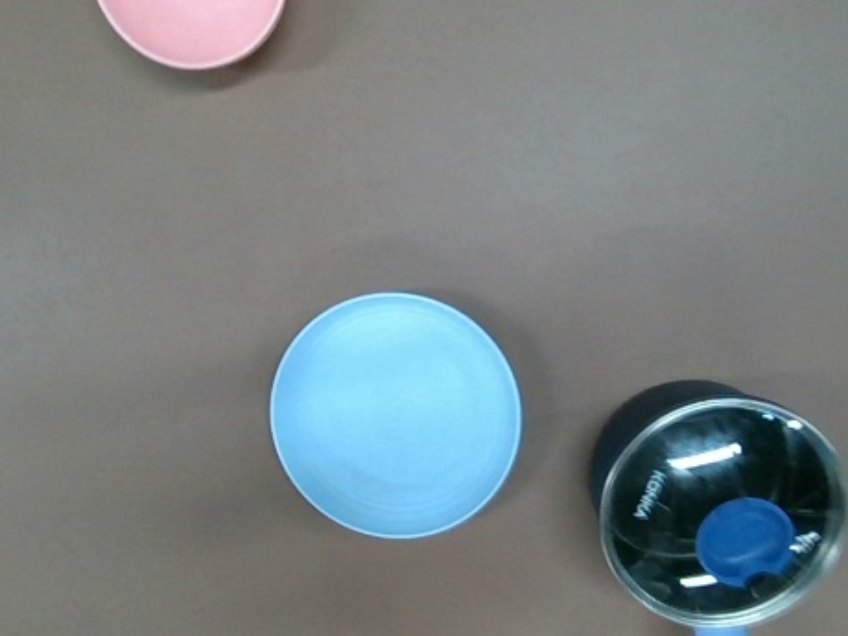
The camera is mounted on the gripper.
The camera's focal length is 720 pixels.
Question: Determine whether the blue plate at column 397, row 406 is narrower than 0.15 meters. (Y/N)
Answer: N

